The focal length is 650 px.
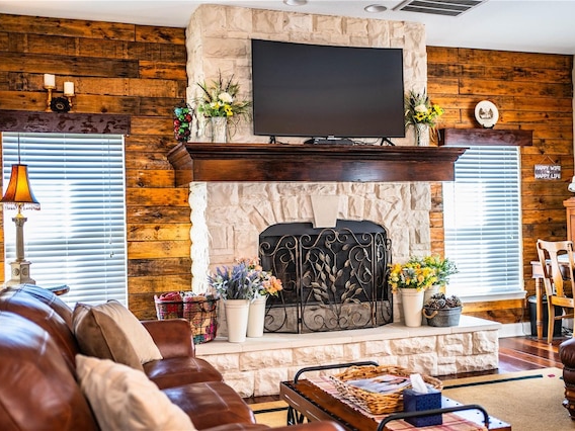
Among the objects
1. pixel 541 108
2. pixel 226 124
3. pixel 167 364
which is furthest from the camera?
pixel 541 108

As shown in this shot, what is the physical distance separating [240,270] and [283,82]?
1.60 m

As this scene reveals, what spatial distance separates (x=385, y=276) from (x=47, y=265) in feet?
9.20

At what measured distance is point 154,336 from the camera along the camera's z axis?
3715mm

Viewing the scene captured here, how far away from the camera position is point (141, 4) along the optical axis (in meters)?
5.13

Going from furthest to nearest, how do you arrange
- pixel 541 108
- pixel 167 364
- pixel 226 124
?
pixel 541 108
pixel 226 124
pixel 167 364

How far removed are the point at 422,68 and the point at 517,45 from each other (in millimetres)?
1532

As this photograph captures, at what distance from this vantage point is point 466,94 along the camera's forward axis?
670 cm

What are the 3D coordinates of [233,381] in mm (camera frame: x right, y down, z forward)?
(-389, 1196, 4708)

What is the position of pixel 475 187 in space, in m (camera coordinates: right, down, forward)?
(1.95, -0.29, 6.78)

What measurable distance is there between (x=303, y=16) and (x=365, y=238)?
6.30 feet

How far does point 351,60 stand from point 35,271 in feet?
10.3

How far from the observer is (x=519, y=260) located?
6.93 m

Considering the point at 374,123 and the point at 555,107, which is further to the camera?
the point at 555,107

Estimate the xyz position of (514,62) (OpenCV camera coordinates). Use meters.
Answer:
(2.40, -1.62, 6.90)

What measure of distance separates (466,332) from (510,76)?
119 inches

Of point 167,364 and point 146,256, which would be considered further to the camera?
point 146,256

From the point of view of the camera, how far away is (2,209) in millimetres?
5212

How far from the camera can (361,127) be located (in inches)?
217

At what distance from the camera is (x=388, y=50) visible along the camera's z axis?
18.4 feet

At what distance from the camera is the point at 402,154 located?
5344 millimetres

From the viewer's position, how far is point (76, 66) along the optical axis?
17.9 ft

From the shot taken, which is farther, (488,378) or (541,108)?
(541,108)
